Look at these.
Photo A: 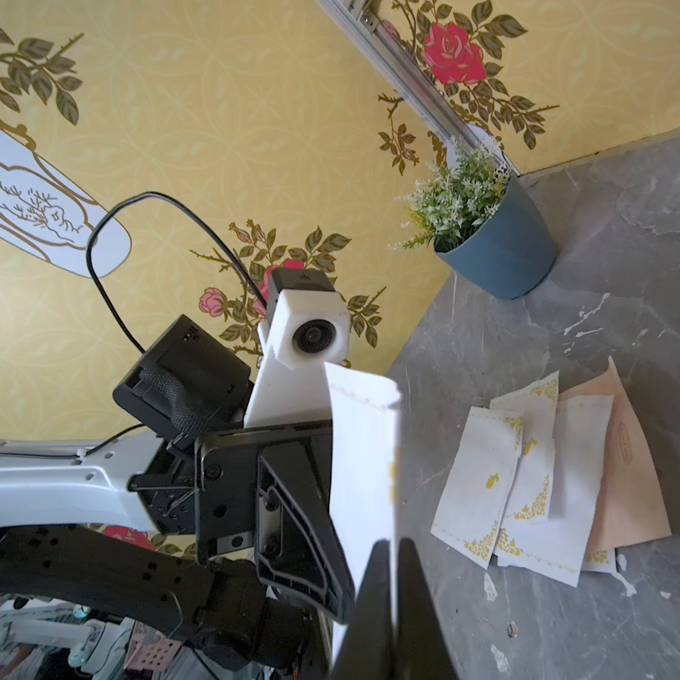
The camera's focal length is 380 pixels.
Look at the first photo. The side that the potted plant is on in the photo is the right.
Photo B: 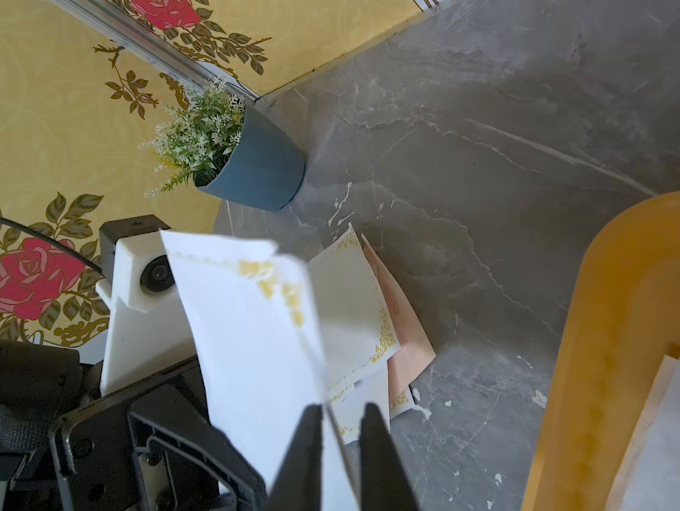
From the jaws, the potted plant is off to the left as seen in the photo.
